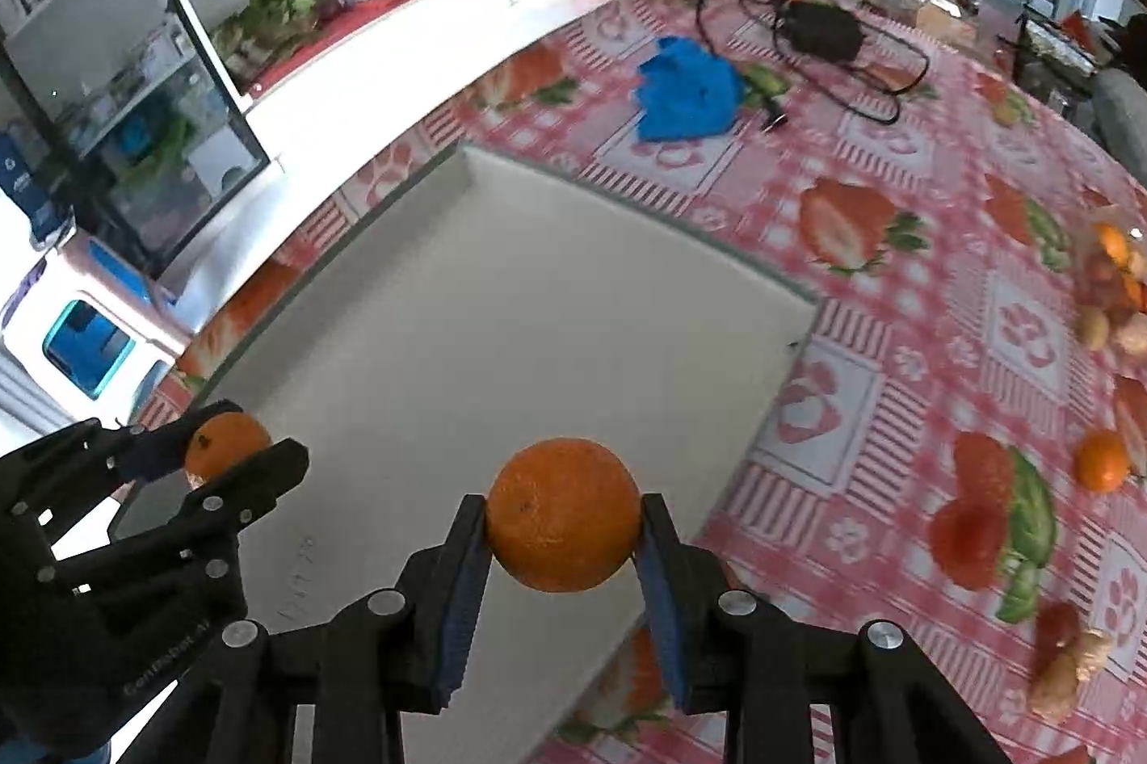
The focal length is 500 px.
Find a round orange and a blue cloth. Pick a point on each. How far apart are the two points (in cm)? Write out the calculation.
Round orange: at (565, 500), depth: about 10.3 cm
Blue cloth: at (690, 92), depth: about 29.5 cm
Gap across the image: about 23.9 cm
Depth gap = 29.5 - 10.3 = 19.2 cm
Total distance = sqrt(gap across the image^2 + depth gap^2) = sqrt(23.9^2 + 19.2^2) = 30.7 cm
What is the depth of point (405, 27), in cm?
129.2
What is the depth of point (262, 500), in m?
0.137
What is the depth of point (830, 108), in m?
0.296
